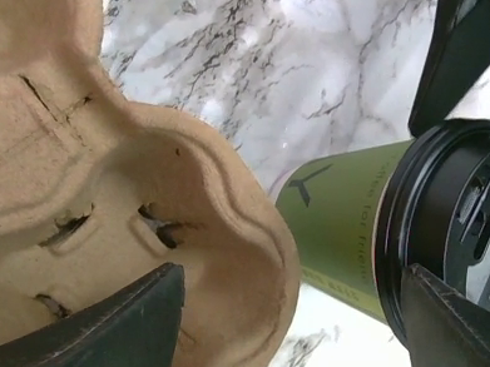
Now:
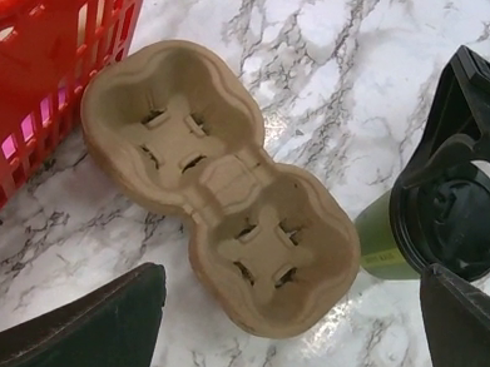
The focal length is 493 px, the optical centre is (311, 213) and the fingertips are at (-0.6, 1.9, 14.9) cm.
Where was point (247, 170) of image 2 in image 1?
[54, 120]
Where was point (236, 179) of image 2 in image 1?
[20, 147]
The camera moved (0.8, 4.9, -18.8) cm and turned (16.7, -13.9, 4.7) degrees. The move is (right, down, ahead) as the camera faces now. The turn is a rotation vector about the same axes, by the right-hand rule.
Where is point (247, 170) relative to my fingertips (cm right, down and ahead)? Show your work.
In image 1: (54, 120)
Lens distortion: small
Without the rotation = (54, 120) rotated by (-16.7, 13.9, -4.7) degrees = (193, 282)
Parallax in y = 282 - 170 = 112 px
Pixels from centre = 282 - 213 = 69 px
Depth = (focal length · move down - pixels from centre · move ahead) / parallax = (493 · 4.9 - 69 · (-18.8)) / 112 = (2415.7 - (-1297.2)) / 112 = 3712.9 / 112 = 33.2 cm
Right of the camera = (x - centre x) · depth / focal length = (247 - 311) · 33.2 / 493 = -4.3 cm
Down from the camera = (y - centre y) · depth / focal length = (170 - 213) · 33.2 / 493 = -2.9 cm
From the fingertips = (right, down, depth) - fingertips = (-4.3, -2.9, 33.2) - (-0.6, 1.9, 14.9) = (-3.7, -4.8, 18.3) cm
If I closed now, would that point be between the fingertips? no
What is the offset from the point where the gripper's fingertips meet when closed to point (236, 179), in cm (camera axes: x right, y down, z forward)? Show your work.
In image 1: (20, 147)
Lens distortion: small
Without the rotation = (20, 147) rotated by (-16.7, 13.9, -4.7) degrees = (164, 309)
Parallax in y = 309 - 179 = 130 px
Pixels from centre = 309 - 213 = 96 px
Depth = (focal length · move down - pixels from centre · move ahead) / parallax = (493 · 4.9 - 96 · (-18.8)) / 130 = (2415.7 - (-1804.8)) / 130 = 4220.5 / 130 = 32.5 cm
Right of the camera = (x - centre x) · depth / focal length = (236 - 311) · 32.5 / 493 = -4.9 cm
Down from the camera = (y - centre y) · depth / focal length = (179 - 213) · 32.5 / 493 = -2.2 cm
From the fingertips = (right, down, depth) - fingertips = (-4.9, -2.2, 32.5) - (-0.6, 1.9, 14.9) = (-4.3, -4.1, 17.6) cm
If I closed now, would that point be between the fingertips? no
